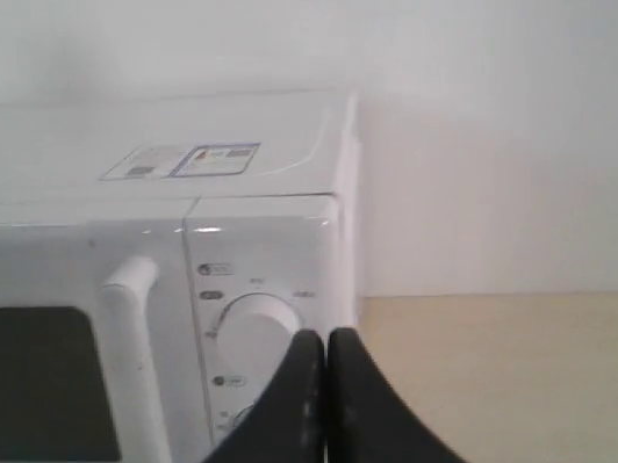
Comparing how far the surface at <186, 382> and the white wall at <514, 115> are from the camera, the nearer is the surface at <186, 382>.
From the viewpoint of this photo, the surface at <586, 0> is 516 millimeters away.
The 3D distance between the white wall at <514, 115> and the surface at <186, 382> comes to 418 millimeters.
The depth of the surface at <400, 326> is 652 millimeters.
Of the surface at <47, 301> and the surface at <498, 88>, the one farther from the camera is the surface at <498, 88>.
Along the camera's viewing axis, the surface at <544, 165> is 600 millimeters out.
